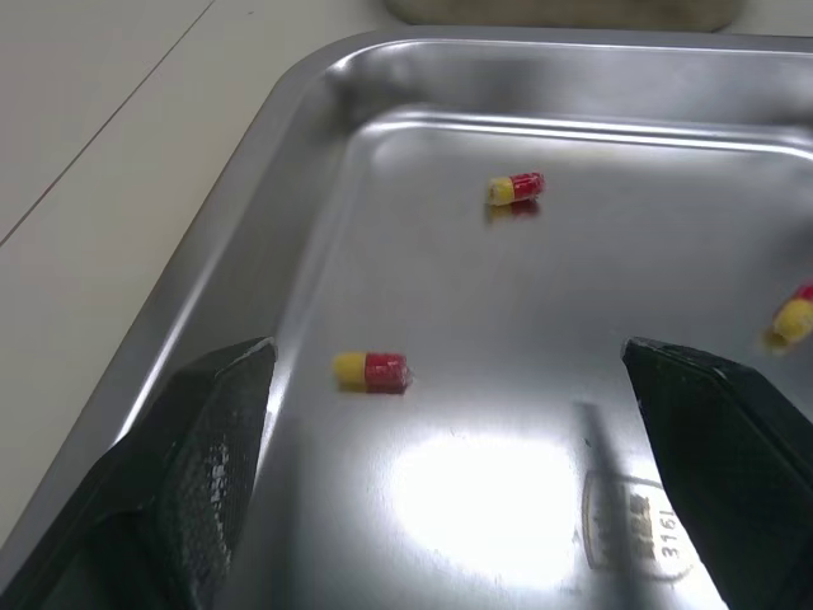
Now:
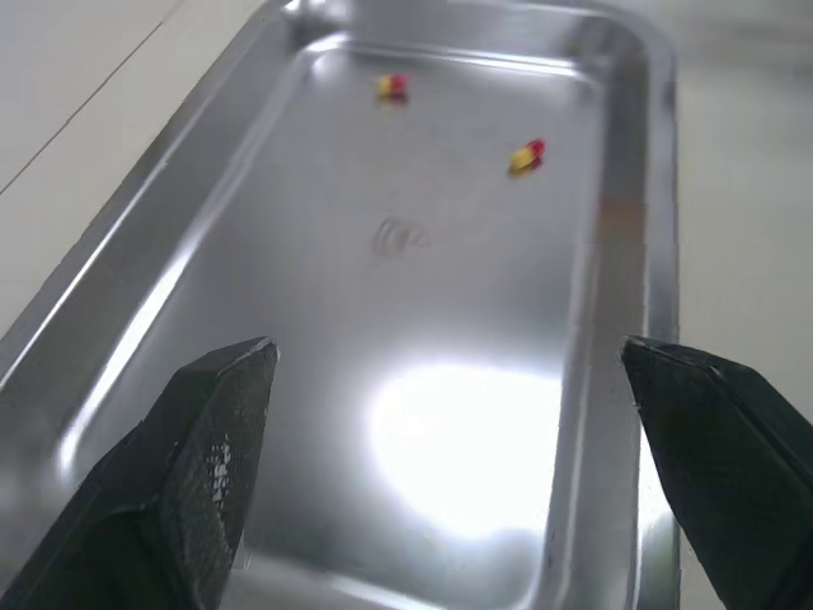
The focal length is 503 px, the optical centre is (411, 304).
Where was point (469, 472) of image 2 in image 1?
out of view
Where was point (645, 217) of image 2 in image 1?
out of view
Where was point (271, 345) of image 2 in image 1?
on the gripper
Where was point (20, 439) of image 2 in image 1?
out of view
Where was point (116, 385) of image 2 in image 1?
out of view
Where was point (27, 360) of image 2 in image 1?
out of view
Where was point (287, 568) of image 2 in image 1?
out of view
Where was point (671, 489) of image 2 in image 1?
on the gripper
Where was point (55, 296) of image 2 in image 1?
out of view
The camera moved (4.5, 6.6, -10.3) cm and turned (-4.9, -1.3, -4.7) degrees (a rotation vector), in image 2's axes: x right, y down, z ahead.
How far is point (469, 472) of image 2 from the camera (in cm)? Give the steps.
Match in image 1: out of view, so can't triangulate
Estimated depth: about 16.1 cm
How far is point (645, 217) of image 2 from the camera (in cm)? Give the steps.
Match in image 1: out of view, so can't triangulate
Estimated depth: about 18.6 cm
